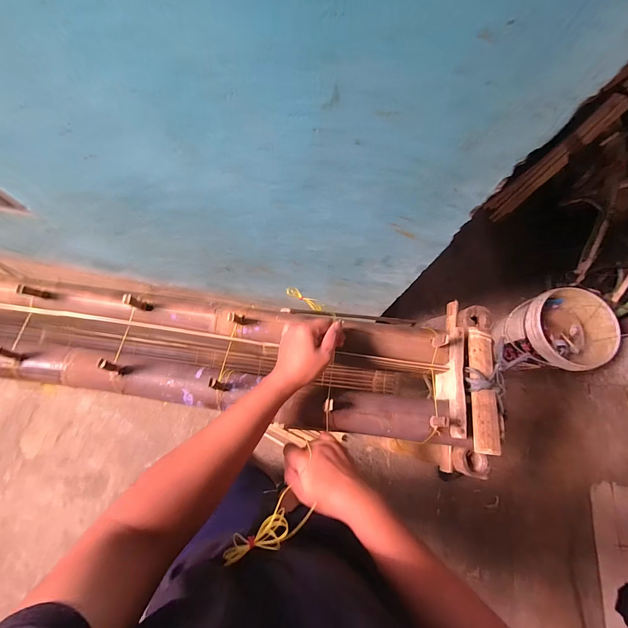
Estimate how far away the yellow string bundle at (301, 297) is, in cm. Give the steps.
Endpoints: (286, 288), (321, 309)
Actual span ~ 9.5 cm
Span in the image = sqrt((321 - 286)**2 + (309 - 288)**2) = 41 px
Focal length ~ 310 px
Distance = focal length * actual span / span in the image = 310 * 9.5 / 41 = 71.8 cm
